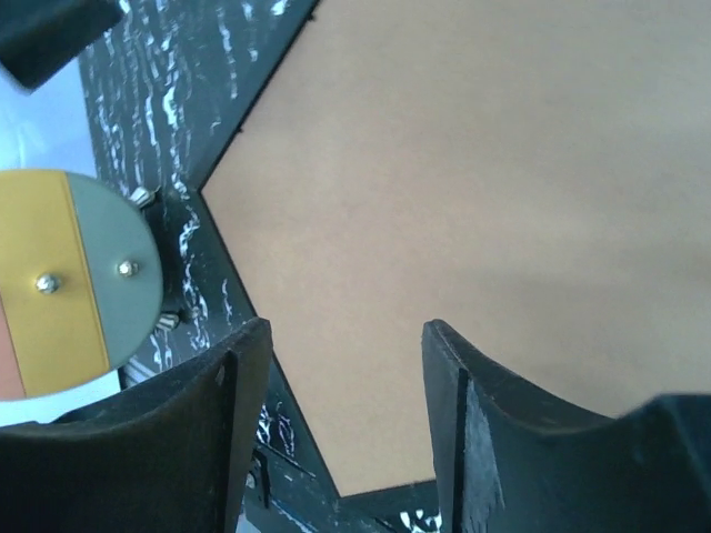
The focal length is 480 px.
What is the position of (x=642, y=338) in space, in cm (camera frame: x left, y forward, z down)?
(-13.0, 21.2, 3.2)

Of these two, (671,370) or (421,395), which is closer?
(671,370)

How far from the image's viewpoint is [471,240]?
265 mm

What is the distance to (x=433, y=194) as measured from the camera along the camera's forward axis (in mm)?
277

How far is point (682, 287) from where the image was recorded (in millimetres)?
197

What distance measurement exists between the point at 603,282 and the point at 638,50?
3.92 inches

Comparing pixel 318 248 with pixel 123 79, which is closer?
pixel 318 248

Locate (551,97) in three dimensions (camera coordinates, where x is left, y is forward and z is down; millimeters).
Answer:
(-91, 220, -78)

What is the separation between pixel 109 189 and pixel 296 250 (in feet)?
0.92

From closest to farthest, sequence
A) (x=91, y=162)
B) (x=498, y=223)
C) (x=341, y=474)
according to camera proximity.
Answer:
(x=498, y=223)
(x=341, y=474)
(x=91, y=162)

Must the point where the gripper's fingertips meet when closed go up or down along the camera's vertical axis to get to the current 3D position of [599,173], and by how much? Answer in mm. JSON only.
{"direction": "up", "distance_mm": 61}

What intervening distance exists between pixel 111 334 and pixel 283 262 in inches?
10.28

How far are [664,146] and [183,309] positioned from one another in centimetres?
53.4

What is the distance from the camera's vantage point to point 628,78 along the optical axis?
0.20m

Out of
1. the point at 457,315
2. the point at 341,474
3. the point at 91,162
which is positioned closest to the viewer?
the point at 457,315

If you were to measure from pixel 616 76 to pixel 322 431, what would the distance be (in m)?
0.33

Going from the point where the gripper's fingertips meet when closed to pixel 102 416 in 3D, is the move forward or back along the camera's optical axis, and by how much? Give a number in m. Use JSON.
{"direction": "back", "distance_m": 0.077}

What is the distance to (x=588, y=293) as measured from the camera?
22.6 cm

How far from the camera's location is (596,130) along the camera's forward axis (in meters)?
0.21

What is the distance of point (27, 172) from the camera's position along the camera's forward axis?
0.48 meters

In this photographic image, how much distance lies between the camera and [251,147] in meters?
0.39

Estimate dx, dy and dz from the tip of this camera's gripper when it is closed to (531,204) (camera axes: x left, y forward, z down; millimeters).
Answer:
(-91, 87, -50)

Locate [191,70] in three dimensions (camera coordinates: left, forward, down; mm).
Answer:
(159, 472, -191)

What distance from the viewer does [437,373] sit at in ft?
0.35

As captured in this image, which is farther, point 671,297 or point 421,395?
point 421,395

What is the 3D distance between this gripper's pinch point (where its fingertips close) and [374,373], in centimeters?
20.5

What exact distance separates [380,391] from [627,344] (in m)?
0.17
